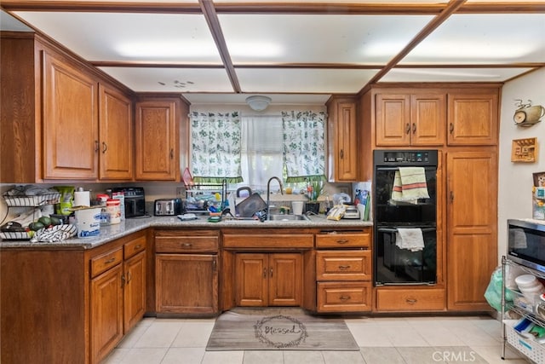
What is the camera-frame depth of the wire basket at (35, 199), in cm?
172.5
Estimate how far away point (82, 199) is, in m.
1.99
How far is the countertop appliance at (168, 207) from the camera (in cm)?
285.0
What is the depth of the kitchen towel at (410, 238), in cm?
237.7
